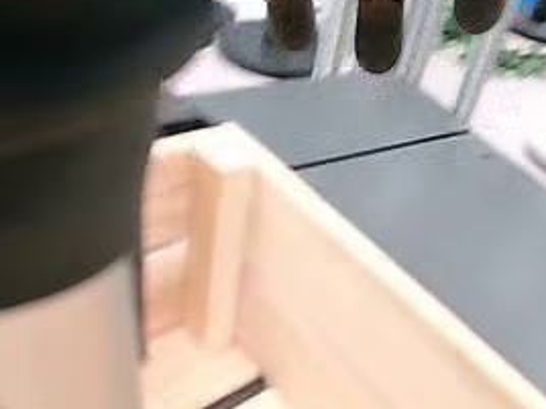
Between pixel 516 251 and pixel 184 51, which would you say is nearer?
pixel 184 51

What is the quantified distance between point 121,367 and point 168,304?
289mm

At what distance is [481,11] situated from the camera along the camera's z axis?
0.164 metres

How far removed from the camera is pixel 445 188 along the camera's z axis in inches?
24.01

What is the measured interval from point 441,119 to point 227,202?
18.33 inches

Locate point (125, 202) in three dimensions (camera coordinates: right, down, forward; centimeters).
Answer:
(-1.6, 0.0, 7.0)

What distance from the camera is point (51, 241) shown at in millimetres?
66

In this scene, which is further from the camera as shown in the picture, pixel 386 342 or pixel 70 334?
pixel 386 342

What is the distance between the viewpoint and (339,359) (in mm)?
296

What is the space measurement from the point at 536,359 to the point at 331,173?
249 millimetres

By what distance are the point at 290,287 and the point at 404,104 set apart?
478mm

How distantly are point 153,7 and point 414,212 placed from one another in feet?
1.780

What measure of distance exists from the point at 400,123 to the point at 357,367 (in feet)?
1.519

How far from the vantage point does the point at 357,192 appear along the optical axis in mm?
596

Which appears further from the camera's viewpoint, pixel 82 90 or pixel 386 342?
pixel 386 342

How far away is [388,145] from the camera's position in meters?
0.662

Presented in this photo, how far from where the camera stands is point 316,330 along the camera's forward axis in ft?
1.000

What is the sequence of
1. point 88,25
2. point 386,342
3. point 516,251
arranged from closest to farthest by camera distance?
point 88,25 < point 386,342 < point 516,251

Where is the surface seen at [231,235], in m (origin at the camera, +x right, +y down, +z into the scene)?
(-0.021, 0.016, 0.333)

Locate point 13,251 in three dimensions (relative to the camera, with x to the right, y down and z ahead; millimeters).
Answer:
(-26, 5, 65)

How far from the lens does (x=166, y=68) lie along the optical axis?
62 millimetres

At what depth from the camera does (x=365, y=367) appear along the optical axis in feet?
0.921

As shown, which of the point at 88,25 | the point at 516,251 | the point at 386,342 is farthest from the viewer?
the point at 516,251
